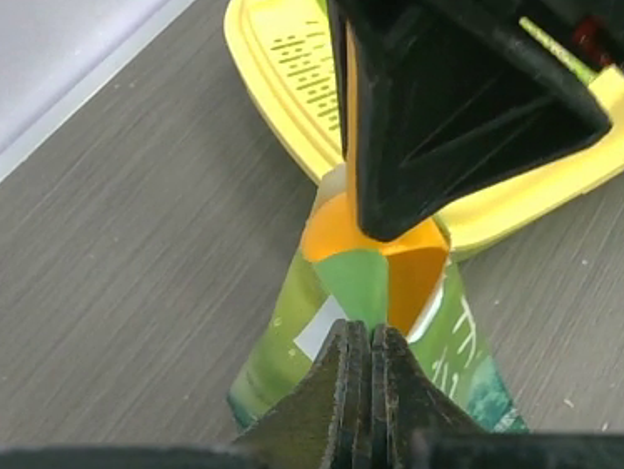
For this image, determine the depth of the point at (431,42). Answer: Close to 14.1 centimeters.
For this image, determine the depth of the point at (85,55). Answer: Close to 59.2 centimeters.
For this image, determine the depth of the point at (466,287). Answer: Close to 46.0 centimeters.
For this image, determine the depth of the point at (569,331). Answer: Close to 43.6 centimeters.
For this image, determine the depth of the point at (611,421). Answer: Close to 40.5 centimeters.
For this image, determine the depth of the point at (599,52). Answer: Close to 14.5 centimeters.
